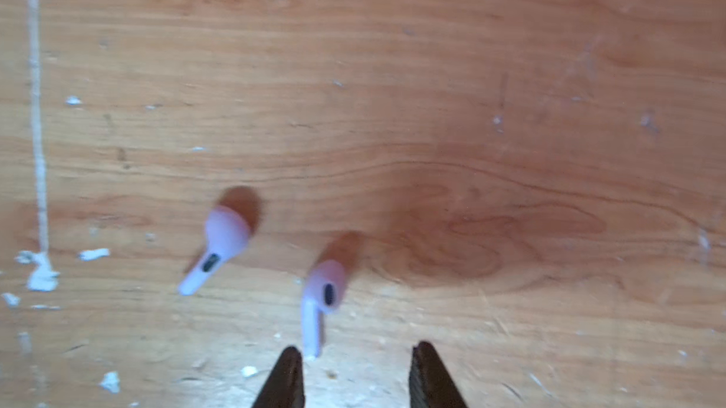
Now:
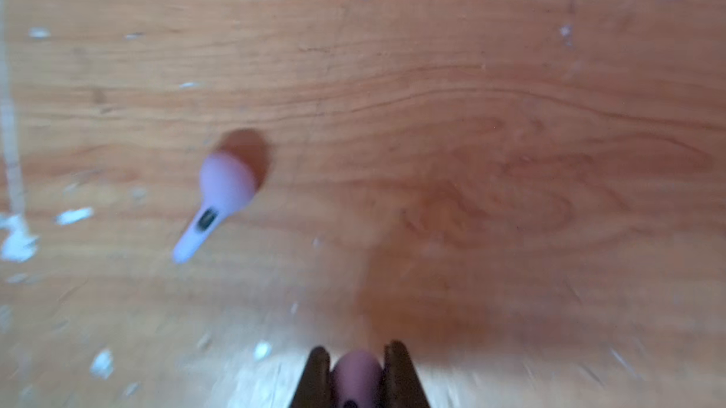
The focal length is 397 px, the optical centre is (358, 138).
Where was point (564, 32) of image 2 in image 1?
[495, 121]
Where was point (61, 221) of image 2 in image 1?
[82, 258]
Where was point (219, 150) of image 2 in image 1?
[220, 203]
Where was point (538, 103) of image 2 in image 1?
[476, 175]
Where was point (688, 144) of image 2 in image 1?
[588, 211]
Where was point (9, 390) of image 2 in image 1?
[26, 404]
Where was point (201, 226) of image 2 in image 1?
[205, 267]
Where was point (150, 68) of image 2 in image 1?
[166, 134]
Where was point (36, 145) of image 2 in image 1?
[65, 193]
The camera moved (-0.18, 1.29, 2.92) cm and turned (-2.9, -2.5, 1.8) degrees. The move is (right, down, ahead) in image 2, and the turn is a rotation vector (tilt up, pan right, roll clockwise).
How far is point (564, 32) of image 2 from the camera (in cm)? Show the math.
In image 1: (495, 121)
Lens distortion: small
With the camera's turn undone = (495, 121) rotated by (2.9, 2.5, -1.8) degrees = (514, 96)
Shift in y = 96 − 32 = 64 px
Pixels from centre = 96 − 138 = -42 px
Depth = (focal length × move down − pixels from centre × move ahead) / shift = (397 × 1.29 − (-42) × 2.92) / 64 = (512.13 − (-122.64)) / 64 = 634.77 / 64 = 9.9 cm
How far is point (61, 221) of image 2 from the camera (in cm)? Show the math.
In image 1: (82, 258)
Lens distortion: small
With the camera's turn undone = (82, 258) rotated by (2.9, 2.5, -1.8) degrees = (114, 241)
Shift in x = 114 − 61 = 53 px
Pixels from centre = 114 − 358 = -244 px
Depth = (focal length × move right − pixels from centre × move ahead) / shift = (397 × (-0.18) − (-244) × 2.92) / 53 = (-71.46 − (-712.48)) / 53 = 641.02 / 53 = 12.1 cm
